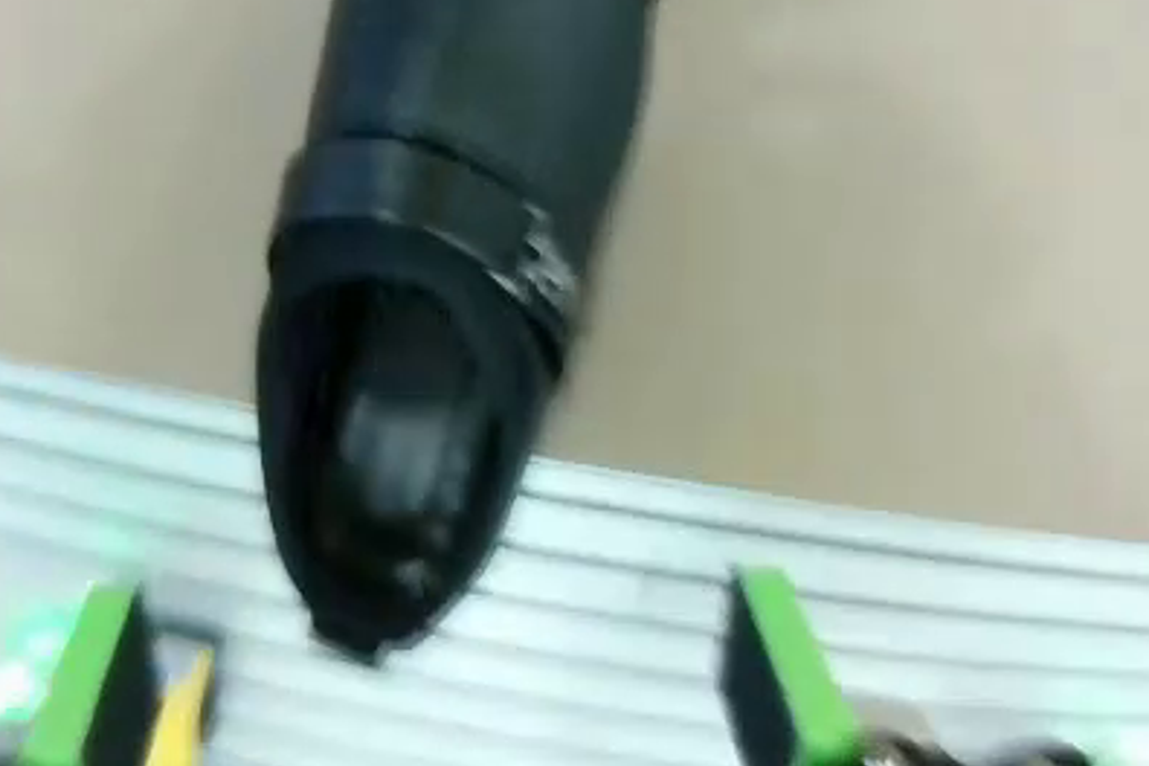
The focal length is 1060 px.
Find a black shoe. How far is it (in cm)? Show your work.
Location: (477, 91)
Opposite edges: (309, 131), (605, 206)
Span in the image = √((605 - 309)² + (206 - 131)²) = 305 px
True span ≈ 7.9 cm
Depth = focal length · true span / span in the image = 1060 · 7.9 / 305 = 27.5 cm
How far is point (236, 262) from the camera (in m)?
0.346
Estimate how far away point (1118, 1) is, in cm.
27.1
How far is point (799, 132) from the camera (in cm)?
30.3
